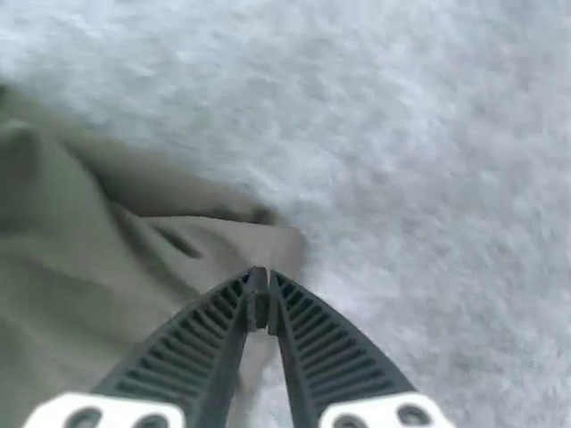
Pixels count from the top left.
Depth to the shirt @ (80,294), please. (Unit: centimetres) The camera is 16.1 cm from the shirt @ (80,294).
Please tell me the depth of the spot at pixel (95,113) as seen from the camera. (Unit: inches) The spot at pixel (95,113) sits about 6.5 in away.
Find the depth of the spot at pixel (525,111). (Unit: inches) About 7.2 in.
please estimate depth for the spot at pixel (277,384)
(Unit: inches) Roughly 7.6 in.
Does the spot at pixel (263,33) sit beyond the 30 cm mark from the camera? No.
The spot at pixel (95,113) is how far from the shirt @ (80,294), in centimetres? Close to 7.4 cm.
